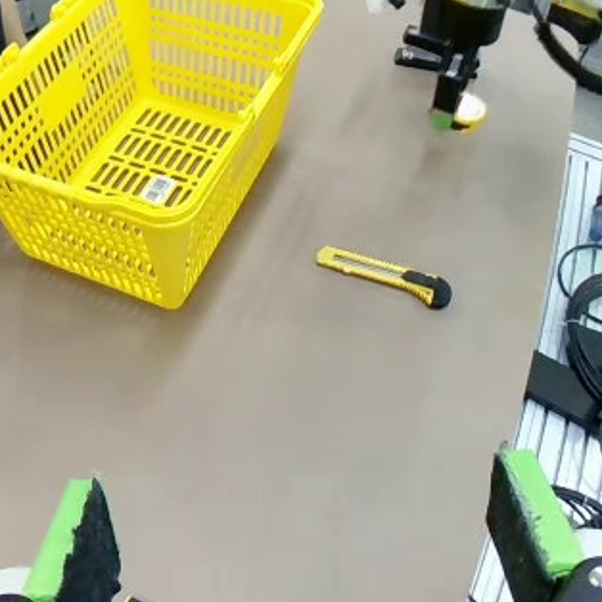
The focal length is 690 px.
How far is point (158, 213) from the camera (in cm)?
51.1
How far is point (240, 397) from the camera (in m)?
0.627
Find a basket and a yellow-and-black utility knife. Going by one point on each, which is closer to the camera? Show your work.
Basket: at (115, 140), depth ≈ 81.3 cm
Yellow-and-black utility knife: at (426, 288), depth ≈ 69.3 cm
Depths: 69.3 < 81.3
Answer: yellow-and-black utility knife
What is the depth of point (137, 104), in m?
0.841
